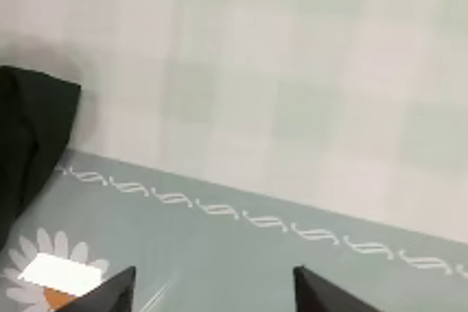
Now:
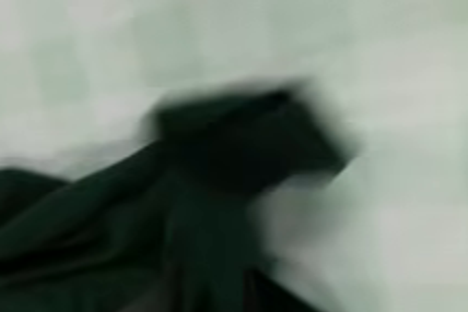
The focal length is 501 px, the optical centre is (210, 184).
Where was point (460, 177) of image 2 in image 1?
out of view
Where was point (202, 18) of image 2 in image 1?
out of view
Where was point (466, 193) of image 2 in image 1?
out of view
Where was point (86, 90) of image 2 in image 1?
out of view
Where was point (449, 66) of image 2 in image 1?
out of view
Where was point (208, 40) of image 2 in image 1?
out of view
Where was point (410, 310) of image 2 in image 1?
out of view
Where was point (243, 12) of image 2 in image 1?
out of view
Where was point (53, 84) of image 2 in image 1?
out of view
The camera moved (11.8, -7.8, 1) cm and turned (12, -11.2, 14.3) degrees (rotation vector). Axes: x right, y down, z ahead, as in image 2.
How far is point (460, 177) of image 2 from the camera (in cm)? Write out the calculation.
Match in image 1: out of view, so can't triangulate
Estimated depth ≈ 23.3 cm
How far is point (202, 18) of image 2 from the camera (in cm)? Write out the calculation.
Match in image 1: out of view, so can't triangulate
Estimated depth ≈ 27.0 cm
